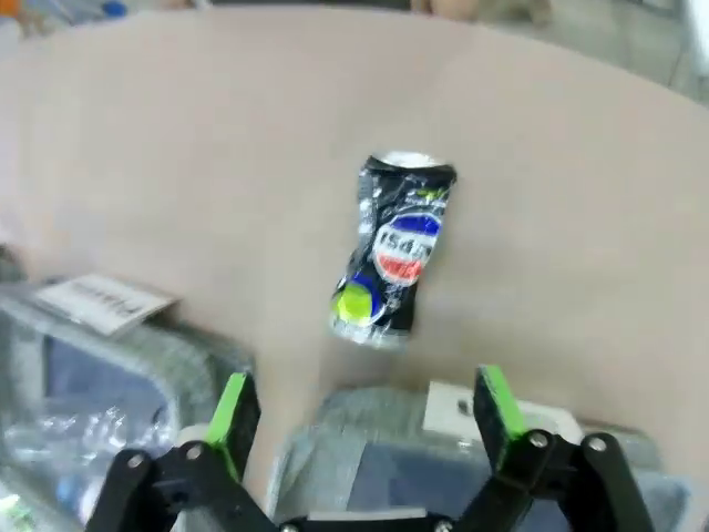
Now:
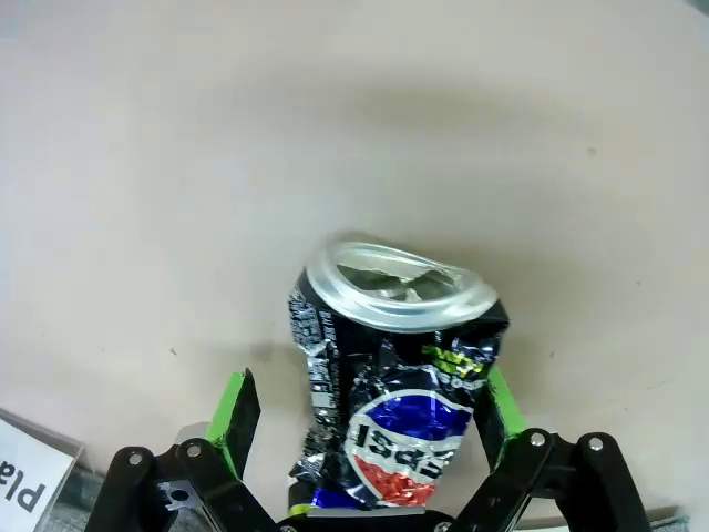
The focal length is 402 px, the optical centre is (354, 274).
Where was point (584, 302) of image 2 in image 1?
[521, 211]
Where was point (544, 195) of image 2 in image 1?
[495, 153]
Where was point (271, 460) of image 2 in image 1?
[325, 297]
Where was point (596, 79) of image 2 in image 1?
[527, 101]
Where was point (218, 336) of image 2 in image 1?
[315, 210]
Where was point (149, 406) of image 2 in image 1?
[254, 256]
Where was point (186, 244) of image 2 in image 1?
[310, 161]
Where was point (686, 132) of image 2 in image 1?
[587, 127]
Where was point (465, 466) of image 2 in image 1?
[450, 316]
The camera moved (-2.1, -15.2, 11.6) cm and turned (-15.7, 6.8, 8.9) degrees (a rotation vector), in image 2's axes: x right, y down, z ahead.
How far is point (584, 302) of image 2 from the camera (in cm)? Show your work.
In image 1: (521, 211)
Lens distortion: too large to triangulate
Estimated depth ≈ 15.3 cm
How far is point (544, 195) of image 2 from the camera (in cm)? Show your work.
In image 1: (495, 153)
Lens distortion: too large to triangulate
Estimated depth ≈ 14.5 cm
